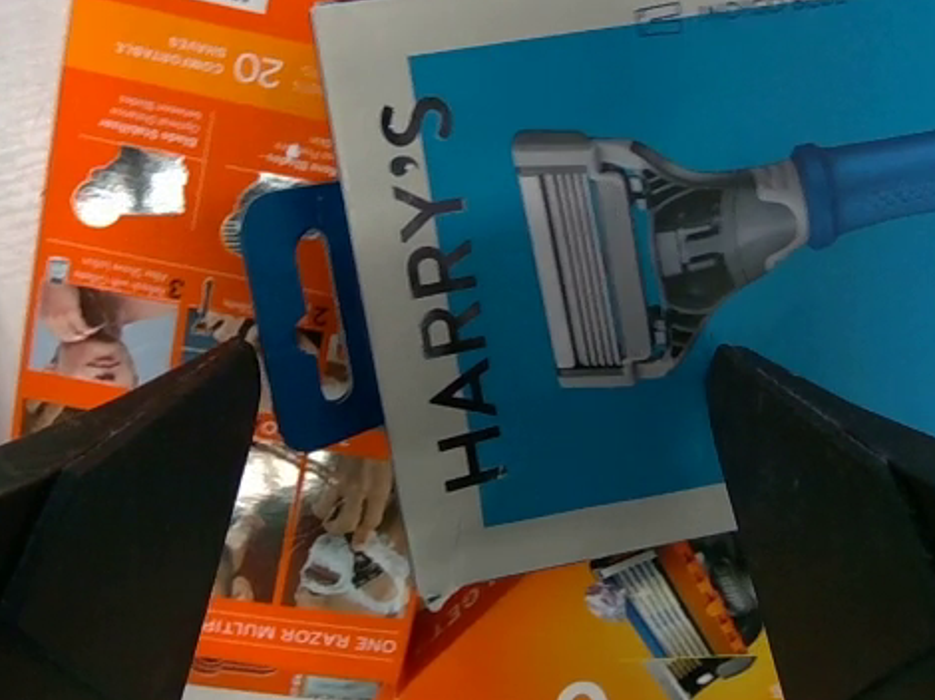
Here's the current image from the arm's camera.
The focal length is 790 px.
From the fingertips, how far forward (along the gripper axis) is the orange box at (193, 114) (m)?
0.047 m ahead.

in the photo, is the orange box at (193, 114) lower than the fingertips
No.

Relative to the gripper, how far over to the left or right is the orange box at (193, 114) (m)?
It's 0.058 m to the left.

